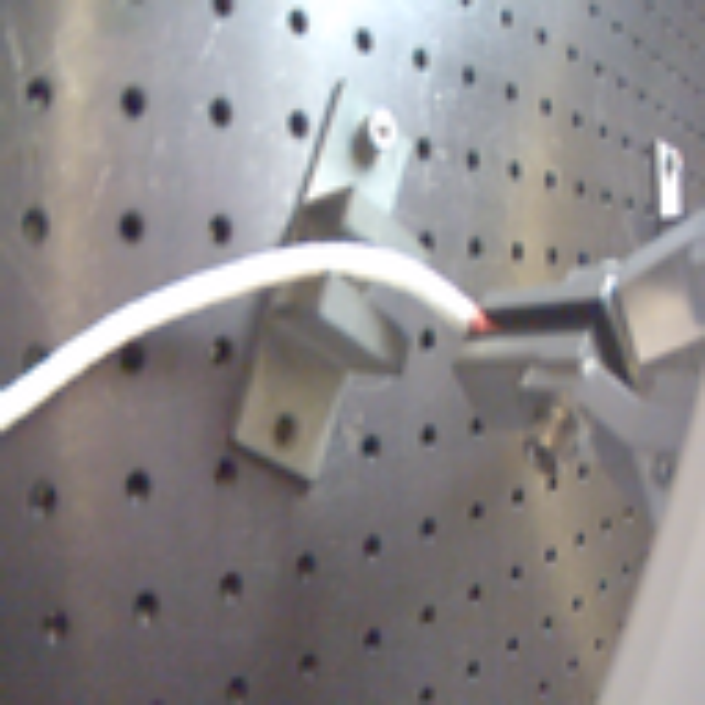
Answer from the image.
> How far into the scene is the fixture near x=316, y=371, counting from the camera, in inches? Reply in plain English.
Looking through the camera, the fixture near x=316, y=371 is about 6.4 inches away.
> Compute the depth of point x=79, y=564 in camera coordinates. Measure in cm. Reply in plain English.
The distance from the camera to point x=79, y=564 is 12.8 centimetres.
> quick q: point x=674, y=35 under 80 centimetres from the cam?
Yes.
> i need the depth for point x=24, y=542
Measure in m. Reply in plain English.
Point x=24, y=542 has a depth from the camera of 0.120 metres.
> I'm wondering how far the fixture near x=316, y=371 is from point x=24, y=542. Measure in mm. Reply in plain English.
Point x=24, y=542 and the fixture near x=316, y=371 sit about 85 millimetres from each other.
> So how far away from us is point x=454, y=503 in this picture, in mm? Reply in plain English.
The distance between the lens and point x=454, y=503 is 202 millimetres.
